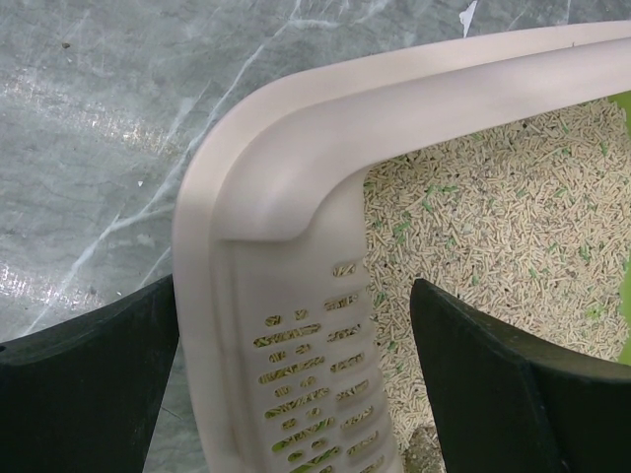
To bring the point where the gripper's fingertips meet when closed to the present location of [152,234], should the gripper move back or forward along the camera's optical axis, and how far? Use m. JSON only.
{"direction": "forward", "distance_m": 0.051}

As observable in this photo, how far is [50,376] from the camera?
73 mm

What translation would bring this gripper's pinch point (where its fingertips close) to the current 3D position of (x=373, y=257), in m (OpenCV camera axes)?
(0.040, -0.007, 0.076)

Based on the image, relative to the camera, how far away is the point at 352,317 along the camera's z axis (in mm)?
151

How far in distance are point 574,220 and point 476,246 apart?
0.092 m

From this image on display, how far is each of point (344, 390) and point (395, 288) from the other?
0.296 ft

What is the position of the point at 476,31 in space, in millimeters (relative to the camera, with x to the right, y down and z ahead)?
(109, -139, 256)

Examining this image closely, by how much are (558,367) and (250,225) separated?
0.087m

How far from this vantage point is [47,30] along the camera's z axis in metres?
0.177

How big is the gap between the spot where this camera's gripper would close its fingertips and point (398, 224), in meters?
0.099

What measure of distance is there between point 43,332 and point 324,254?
0.085 meters

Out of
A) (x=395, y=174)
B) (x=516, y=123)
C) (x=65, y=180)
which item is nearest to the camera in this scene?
(x=65, y=180)

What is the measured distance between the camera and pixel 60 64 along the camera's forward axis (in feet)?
0.591

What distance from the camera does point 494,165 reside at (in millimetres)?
254

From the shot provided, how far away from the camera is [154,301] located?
11.8cm

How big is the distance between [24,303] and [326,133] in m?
0.168

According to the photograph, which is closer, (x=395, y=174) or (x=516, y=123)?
(x=395, y=174)

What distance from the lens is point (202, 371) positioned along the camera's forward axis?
133 mm

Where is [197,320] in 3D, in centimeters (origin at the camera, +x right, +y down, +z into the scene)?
(-4.0, 2.8, 13.1)

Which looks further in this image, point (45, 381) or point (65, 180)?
point (65, 180)

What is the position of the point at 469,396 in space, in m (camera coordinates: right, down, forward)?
(0.037, 0.037, 0.091)

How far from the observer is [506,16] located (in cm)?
26.3

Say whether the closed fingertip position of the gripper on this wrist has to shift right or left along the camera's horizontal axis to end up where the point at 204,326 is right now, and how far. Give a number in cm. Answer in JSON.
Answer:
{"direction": "left", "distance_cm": 3.2}

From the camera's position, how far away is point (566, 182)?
272 millimetres

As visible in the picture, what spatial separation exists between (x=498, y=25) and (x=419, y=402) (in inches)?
10.23

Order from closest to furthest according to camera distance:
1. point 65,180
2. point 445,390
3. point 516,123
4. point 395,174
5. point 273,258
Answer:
point 445,390 → point 273,258 → point 65,180 → point 395,174 → point 516,123

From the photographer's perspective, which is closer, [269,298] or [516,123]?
[269,298]
